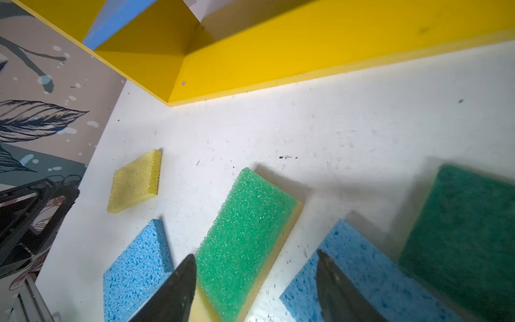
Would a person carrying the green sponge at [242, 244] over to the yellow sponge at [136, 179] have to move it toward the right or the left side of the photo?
Left.
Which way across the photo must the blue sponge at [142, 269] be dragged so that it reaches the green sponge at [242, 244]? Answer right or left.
Right.
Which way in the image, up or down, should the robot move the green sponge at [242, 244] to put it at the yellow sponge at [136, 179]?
Up.
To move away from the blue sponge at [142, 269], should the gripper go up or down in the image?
Up.
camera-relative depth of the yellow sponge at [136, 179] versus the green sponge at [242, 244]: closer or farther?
Farther.
